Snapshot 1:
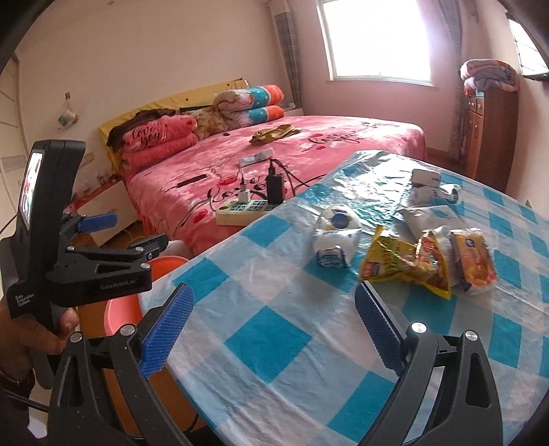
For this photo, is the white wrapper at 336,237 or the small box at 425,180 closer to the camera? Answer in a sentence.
Checking the white wrapper at 336,237 against the small box at 425,180, the one with less depth is the white wrapper.
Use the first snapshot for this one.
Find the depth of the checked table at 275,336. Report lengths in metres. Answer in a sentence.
The distance from the camera to the checked table at 275,336 is 0.164 m.
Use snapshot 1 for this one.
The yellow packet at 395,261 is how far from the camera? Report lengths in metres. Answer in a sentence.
The distance from the camera to the yellow packet at 395,261 is 0.168 m.
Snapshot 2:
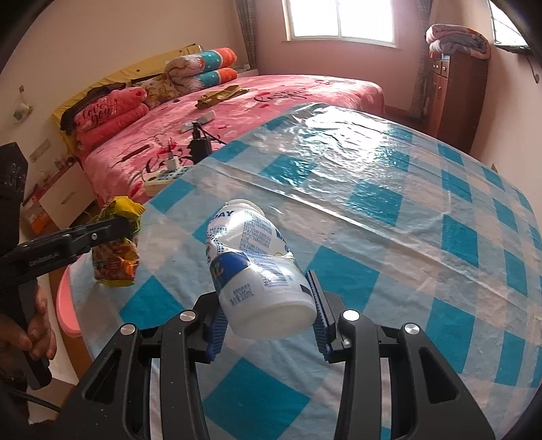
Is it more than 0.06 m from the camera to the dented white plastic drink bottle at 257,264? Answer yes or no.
yes
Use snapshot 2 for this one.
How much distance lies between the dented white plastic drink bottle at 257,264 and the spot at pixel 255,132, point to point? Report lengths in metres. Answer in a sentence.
The direct distance between the dented white plastic drink bottle at 257,264 and the spot at pixel 255,132 works out to 0.293 m.
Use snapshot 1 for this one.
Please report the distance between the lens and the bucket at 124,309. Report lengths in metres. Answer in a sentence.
The bucket at 124,309 has a depth from the camera of 0.326 m.
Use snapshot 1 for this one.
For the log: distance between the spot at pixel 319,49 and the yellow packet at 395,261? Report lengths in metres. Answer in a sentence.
The Euclidean distance from the spot at pixel 319,49 to the yellow packet at 395,261 measures 3.201 m.
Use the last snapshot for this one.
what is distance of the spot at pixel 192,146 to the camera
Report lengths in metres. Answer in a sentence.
Measured from the camera, the spot at pixel 192,146 is 0.407 m away.
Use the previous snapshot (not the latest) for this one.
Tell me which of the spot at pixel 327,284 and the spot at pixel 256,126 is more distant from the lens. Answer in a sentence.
Of the pair the spot at pixel 327,284 and the spot at pixel 256,126, the one farther out is the spot at pixel 256,126.
